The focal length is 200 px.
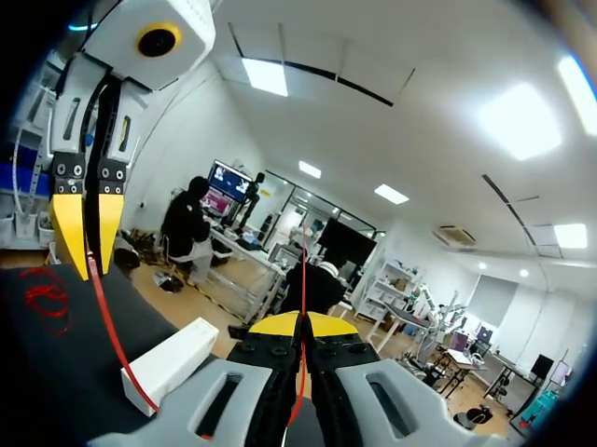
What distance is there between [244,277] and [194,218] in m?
1.946

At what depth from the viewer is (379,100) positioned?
1503 millimetres

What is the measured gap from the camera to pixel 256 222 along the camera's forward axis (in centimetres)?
486.5

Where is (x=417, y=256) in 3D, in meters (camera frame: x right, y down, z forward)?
(2.927, 0.734, 4.434)

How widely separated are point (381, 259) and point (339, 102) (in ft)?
12.347

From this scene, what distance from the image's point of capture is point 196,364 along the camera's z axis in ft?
1.056

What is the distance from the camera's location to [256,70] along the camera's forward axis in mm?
1776

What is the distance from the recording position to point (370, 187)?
378.6cm

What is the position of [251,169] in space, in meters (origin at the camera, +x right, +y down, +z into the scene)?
(-1.397, -1.577, 4.951)

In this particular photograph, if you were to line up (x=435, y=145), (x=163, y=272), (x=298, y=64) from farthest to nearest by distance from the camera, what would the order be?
(x=163, y=272), (x=435, y=145), (x=298, y=64)

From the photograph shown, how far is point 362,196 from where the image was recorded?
4.558m

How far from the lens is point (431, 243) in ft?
14.440

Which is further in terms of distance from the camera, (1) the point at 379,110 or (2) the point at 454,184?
(2) the point at 454,184

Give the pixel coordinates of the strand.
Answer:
[110, 326]

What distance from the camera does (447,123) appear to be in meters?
1.233

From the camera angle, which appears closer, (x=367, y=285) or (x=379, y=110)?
(x=379, y=110)

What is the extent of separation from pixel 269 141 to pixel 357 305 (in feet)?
14.438

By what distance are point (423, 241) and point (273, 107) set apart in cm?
462.1
